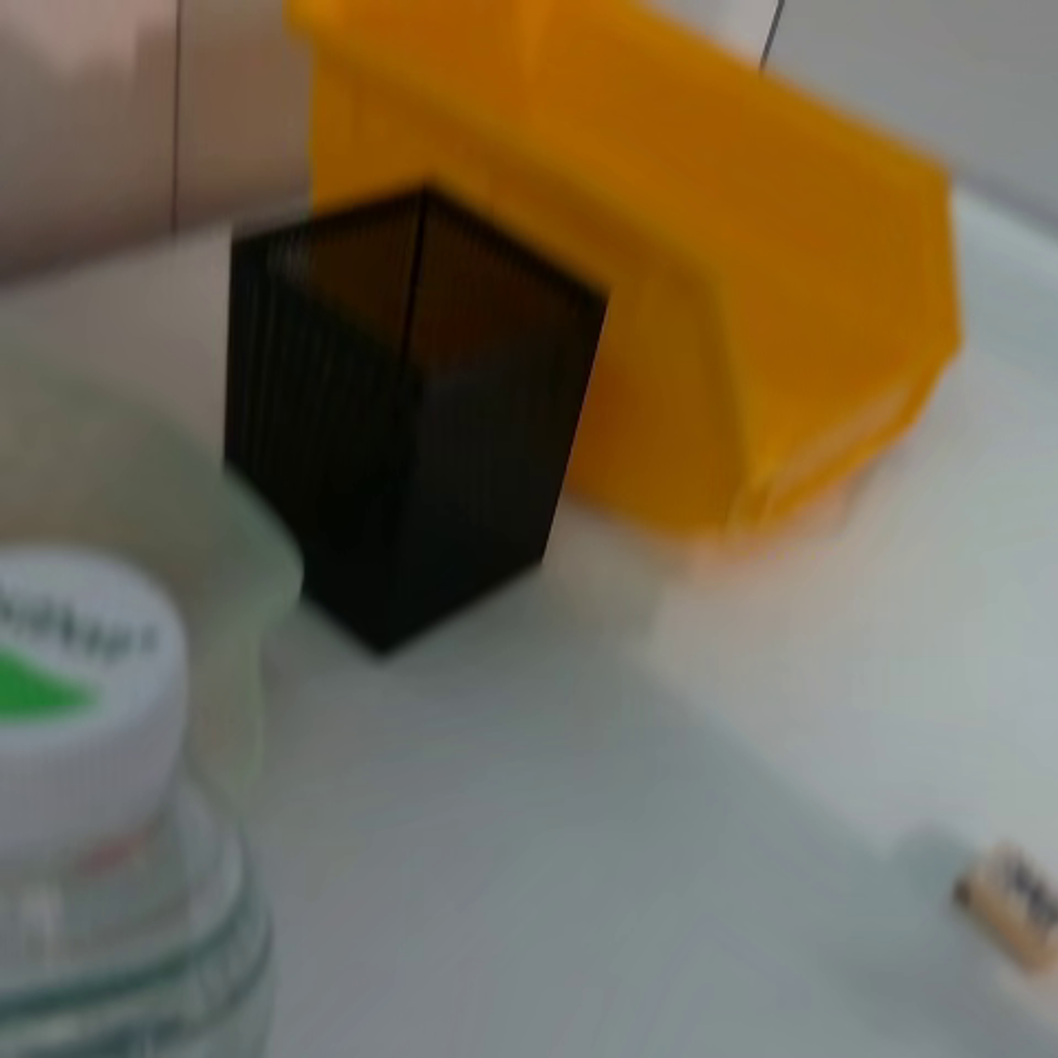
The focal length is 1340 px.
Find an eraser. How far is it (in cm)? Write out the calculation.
Location: (1019, 911)
Edges: (992, 938), (1049, 880)
Apparent span = sqrt((1049 - 992)^2 + (938 - 880)^2) = 81 px
Physical span: about 2.2 cm
Depth = focal length * physical span / apparent span = 1340 * 2.2 / 81 = 36.4 cm
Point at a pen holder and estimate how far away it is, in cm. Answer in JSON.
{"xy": [419, 408], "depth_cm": 33.2}
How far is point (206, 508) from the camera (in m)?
0.34
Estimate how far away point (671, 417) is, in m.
0.41
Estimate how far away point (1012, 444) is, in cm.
53.5
